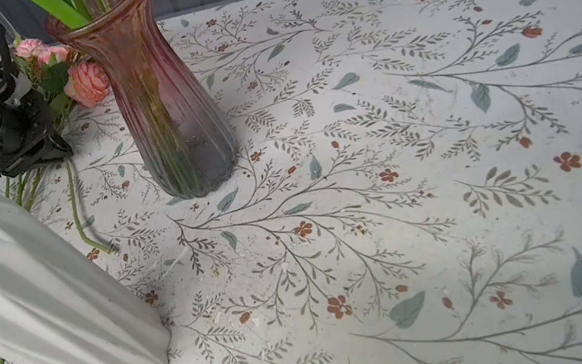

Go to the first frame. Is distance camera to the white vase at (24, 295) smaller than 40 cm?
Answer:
Yep
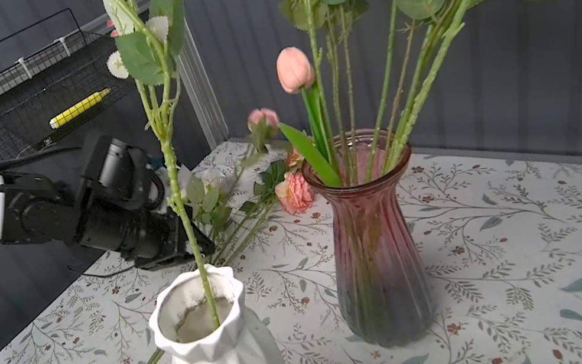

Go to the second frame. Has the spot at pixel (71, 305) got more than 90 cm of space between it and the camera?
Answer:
Nope
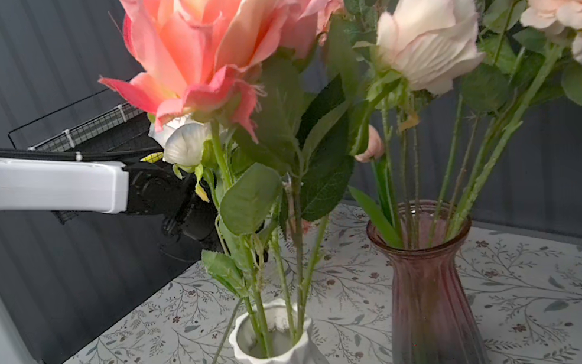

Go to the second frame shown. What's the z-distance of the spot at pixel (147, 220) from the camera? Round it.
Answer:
46 cm
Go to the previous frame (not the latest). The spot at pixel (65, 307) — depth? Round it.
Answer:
67 cm
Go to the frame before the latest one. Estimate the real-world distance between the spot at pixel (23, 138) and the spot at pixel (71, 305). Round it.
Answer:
30 cm
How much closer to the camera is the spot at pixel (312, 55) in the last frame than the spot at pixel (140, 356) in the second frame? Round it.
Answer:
32 cm
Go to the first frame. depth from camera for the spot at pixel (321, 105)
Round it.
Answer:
47 cm
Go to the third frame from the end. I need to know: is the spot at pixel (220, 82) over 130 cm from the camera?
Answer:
Nope
